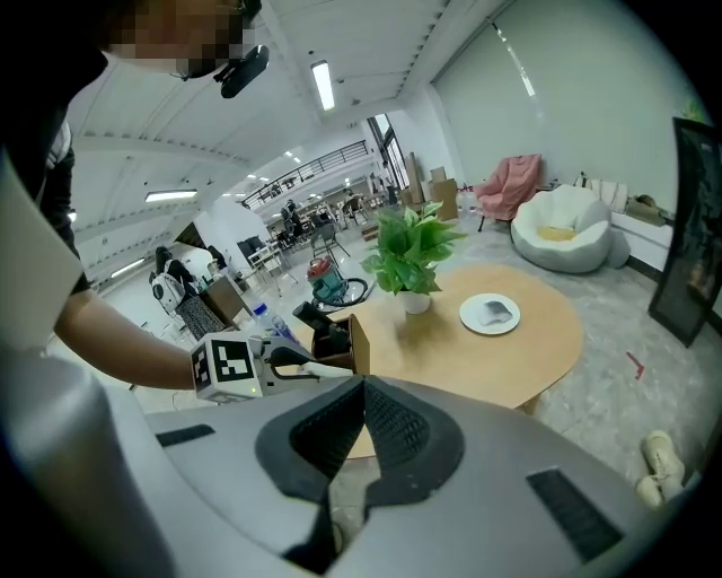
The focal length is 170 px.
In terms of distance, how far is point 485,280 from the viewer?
1.596ft

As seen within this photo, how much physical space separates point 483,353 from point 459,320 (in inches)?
4.64

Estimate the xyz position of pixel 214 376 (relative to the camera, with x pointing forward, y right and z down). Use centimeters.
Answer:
(13.6, -15.7, 9.0)

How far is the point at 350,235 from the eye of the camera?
4143 millimetres

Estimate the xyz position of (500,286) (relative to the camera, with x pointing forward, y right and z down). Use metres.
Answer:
(0.438, 0.418, -0.016)

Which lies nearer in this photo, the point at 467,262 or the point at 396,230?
the point at 396,230

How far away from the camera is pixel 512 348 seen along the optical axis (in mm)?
283

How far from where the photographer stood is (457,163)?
7.809 ft

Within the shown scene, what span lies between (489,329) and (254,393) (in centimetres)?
45.7

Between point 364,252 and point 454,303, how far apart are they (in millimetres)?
2495

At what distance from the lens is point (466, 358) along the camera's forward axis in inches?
12.54

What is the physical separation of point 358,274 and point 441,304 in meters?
1.688

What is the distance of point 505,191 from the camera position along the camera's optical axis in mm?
1245

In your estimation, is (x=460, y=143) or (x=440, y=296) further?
(x=460, y=143)

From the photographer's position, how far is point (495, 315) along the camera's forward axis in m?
0.349

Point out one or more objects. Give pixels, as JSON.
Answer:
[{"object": "floor", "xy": [598, 327]}]

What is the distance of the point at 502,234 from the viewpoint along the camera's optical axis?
1660 mm

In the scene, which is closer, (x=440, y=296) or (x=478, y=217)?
(x=440, y=296)
